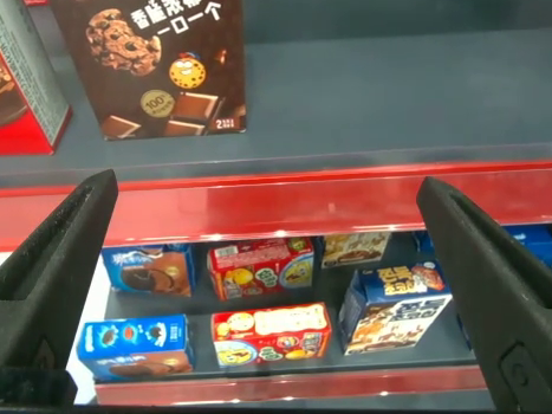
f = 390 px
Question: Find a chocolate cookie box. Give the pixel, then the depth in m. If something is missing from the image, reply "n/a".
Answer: [154, 56], 0.18 m

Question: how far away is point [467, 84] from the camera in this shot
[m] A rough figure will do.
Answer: Approx. 0.27 m

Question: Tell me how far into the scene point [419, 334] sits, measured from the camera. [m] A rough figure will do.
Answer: Approx. 0.49 m

